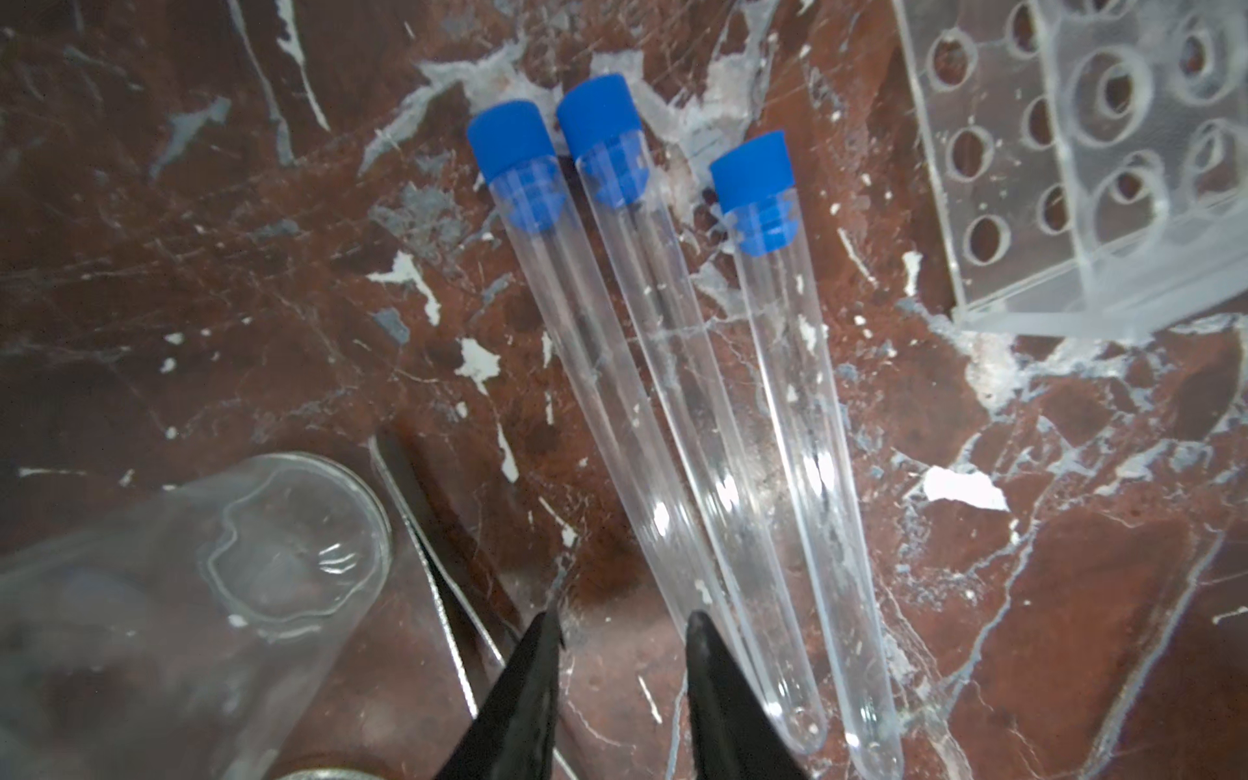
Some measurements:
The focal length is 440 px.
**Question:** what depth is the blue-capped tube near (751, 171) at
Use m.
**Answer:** 0.090 metres

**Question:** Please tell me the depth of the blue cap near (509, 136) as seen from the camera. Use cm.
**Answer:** 8.8 centimetres

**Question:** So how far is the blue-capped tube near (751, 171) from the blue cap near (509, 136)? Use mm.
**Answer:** 50 millimetres

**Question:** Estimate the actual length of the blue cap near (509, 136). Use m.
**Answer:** 0.016 metres

